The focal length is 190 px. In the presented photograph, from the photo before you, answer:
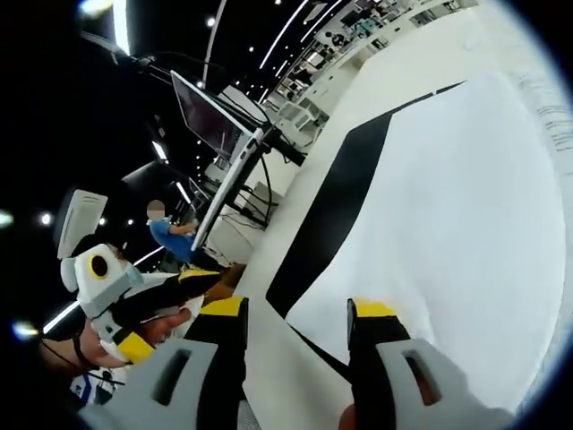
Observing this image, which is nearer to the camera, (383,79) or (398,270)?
(398,270)

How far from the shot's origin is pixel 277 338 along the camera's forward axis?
0.572ft

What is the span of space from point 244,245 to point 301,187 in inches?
48.64

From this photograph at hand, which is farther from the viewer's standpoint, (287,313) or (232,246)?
(232,246)

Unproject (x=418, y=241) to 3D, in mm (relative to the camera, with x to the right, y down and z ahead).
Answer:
(84, 15, 107)

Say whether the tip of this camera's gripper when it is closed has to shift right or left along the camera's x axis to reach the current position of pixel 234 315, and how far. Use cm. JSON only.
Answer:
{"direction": "left", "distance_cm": 3.3}

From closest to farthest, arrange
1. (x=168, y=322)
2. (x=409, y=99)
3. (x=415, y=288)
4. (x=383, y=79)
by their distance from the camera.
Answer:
(x=415, y=288), (x=168, y=322), (x=409, y=99), (x=383, y=79)

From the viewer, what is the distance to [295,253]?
24.8 cm

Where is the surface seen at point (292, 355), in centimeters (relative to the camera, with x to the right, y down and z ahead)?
(-0.1, 12.6, 14.4)

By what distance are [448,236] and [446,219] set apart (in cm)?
1.4

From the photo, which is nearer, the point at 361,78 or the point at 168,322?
the point at 168,322

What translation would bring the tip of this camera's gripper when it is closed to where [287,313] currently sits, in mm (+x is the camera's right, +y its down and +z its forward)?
(-10, 39, 60)

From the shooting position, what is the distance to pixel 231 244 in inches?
59.76

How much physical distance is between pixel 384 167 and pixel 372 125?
0.385 feet

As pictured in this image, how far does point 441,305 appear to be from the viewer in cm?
7.0

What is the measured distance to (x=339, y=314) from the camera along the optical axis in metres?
0.13

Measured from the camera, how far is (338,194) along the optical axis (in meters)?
0.23

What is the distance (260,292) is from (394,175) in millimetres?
235

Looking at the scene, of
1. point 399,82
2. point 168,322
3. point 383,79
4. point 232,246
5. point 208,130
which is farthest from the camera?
point 232,246

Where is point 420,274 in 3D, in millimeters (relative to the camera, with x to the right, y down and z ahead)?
(77, 34, 94)

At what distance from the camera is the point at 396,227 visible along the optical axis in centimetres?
13.1

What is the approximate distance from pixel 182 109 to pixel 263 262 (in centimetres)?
48.0

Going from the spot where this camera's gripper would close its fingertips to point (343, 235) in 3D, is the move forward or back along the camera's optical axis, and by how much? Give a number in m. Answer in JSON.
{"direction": "forward", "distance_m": 0.060}

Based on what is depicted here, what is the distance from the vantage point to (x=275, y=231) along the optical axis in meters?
0.36

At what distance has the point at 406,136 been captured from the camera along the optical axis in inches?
6.72

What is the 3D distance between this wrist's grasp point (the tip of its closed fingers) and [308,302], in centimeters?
4.8

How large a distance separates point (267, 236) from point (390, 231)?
0.918 feet
